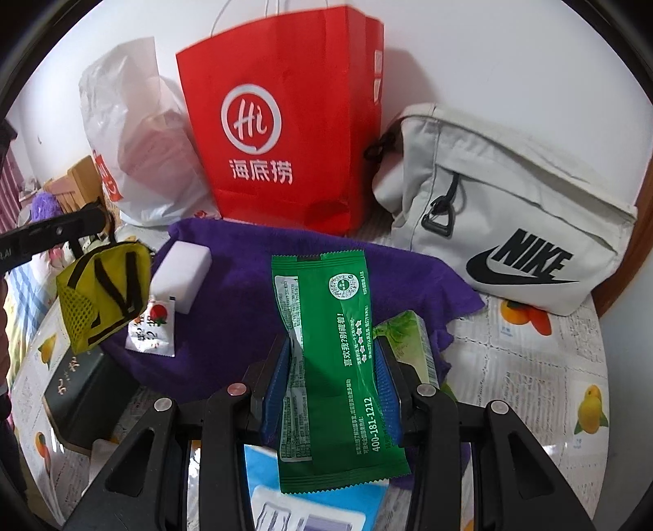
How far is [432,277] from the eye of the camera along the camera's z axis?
9.18 inches

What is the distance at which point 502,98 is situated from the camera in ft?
0.668

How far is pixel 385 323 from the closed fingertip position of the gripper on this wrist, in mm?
83

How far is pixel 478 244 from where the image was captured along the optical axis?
0.214m

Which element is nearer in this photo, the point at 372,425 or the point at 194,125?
the point at 372,425

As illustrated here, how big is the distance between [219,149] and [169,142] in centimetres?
10.5

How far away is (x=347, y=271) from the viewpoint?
5.54 inches

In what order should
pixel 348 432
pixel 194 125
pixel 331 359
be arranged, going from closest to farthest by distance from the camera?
pixel 348 432
pixel 331 359
pixel 194 125

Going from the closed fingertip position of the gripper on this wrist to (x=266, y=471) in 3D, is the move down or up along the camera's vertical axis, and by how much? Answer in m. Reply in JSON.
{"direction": "down", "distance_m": 0.072}

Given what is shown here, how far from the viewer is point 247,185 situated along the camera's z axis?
296mm

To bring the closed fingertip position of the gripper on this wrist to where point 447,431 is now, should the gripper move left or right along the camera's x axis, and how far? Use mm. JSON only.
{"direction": "right", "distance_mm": 31}

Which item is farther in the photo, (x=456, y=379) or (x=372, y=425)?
(x=456, y=379)

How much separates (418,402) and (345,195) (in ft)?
0.758

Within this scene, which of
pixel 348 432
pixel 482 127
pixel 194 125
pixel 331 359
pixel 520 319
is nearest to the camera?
pixel 348 432

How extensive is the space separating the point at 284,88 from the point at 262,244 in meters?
0.178

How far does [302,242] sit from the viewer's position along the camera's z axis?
27.5cm

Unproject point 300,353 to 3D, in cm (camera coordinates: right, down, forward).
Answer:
(-1.5, 3.6, 11.7)

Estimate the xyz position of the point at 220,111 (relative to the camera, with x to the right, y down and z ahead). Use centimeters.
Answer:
(-13.0, -19.4, 22.6)

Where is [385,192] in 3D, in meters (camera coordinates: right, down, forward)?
(0.059, -0.095, 0.265)

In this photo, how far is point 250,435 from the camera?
0.063 m

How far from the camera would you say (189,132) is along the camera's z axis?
13.04 inches

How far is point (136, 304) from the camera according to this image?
0.134 meters

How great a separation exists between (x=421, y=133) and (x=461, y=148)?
0.134ft

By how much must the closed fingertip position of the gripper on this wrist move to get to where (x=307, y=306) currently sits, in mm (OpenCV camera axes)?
(-14, -21, 1)

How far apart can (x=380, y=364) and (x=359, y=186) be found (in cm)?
22.0

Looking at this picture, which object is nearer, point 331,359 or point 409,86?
point 331,359

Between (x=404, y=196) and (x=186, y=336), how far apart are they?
0.898ft
